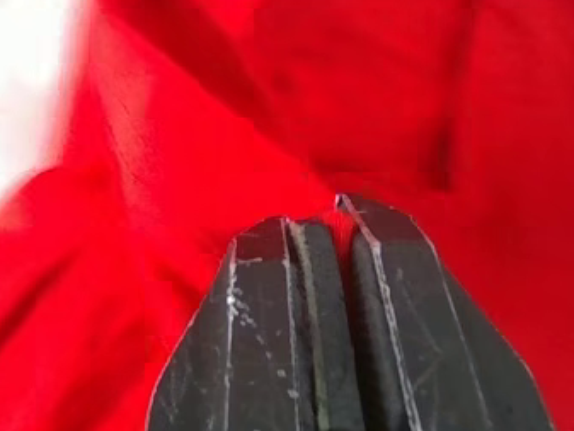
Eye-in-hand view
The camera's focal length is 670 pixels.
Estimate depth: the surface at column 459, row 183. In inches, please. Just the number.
6.7
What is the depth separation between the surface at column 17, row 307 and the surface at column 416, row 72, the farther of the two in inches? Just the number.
2.2
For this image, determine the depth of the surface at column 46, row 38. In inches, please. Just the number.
7.1
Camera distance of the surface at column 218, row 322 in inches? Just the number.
2.6
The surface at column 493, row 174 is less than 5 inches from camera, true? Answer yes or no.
No
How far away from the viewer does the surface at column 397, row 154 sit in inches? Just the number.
6.8
